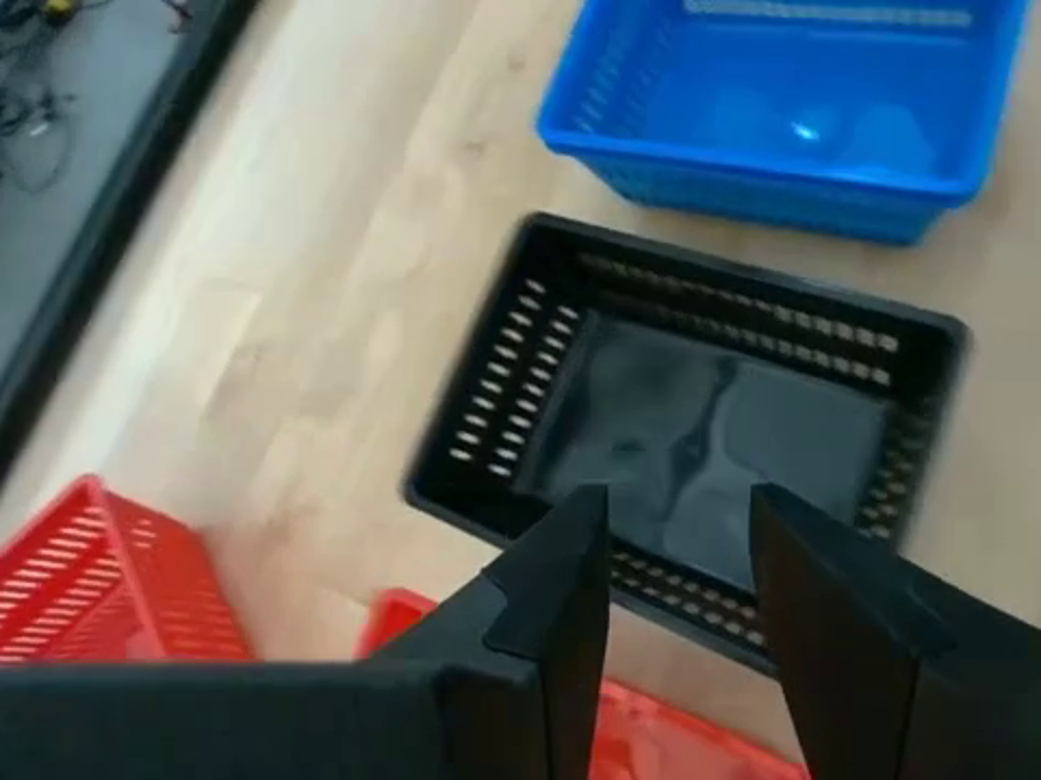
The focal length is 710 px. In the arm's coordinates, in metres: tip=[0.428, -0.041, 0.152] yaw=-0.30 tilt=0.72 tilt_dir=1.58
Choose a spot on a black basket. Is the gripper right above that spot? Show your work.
Black basket: at (677, 375)
Spot straight below the gripper: (761, 585)
Error right in the image ≈ -0.027 m
Error up in the image ≈ 0.082 m
Image right, in the arm's axes = (cos(yaw), sin(yaw)) = (cos(-0.30), sin(-0.30)) = (0.955, -0.296)
Image up, in the arm's axes = (-sin(yaw), cos(yaw)) = (0.296, 0.955)
Move = error right × image right + error up × image up = -0.027 × (0.955, -0.296) + 0.082 × (0.296, 0.955) = (-0.002, 0.086) m
New position = tip + move = (0.428, -0.041) + (-0.002, 0.086) = (0.426, 0.045) m
Length of the move = √((-0.002)² + 0.086²) = 0.086 m
Lined up (within 0.02 m)? 0.086 ≥ 0.02, so no
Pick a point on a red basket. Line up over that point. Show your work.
Red basket: at (98, 592)
Spot straight below the gripper: (761, 585)
Error right in the image ≈ -0.315 m
Error up in the image ≈ 0.002 m
Image right, in the arm's axes = (cos(yaw), sin(yaw)) = (cos(-0.30), sin(-0.30)) = (0.955, -0.296)
Image up, in the arm's axes = (-sin(yaw), cos(yaw)) = (0.296, 0.955)
Move = error right × image right + error up × image up = -0.315 × (0.955, -0.296) + 0.002 × (0.296, 0.955) = (-0.300, 0.095) m
New position = tip + move = (0.428, -0.041) + (-0.300, 0.095) = (0.128, 0.054) m
Length of the move = √((-0.300)² + 0.095²) = 0.315 m
Lined up before moving (within 0.02 m)? 0.315 ≥ 0.02, so no
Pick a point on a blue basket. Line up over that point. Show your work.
Blue basket: at (781, 111)
Spot straight below the gripper: (761, 585)
Error right in the image ≈ 0.023 m
Error up in the image ≈ 0.192 m
Image right, in the arm's axes = (cos(yaw), sin(yaw)) = (cos(-0.30), sin(-0.30)) = (0.955, -0.296)
Image up, in the arm's axes = (-sin(yaw), cos(yaw)) = (0.296, 0.955)
Move = error right × image right + error up × image up = 0.023 × (0.955, -0.296) + 0.192 × (0.296, 0.955) = (0.079, 0.177) m
New position = tip + move = (0.428, -0.041) + (0.079, 0.177) = (0.507, 0.136) m
Length of the move = √(0.079² + 0.177²) = 0.194 m
Lined up before moving (within 0.02 m)? 0.194 ≥ 0.02, so no
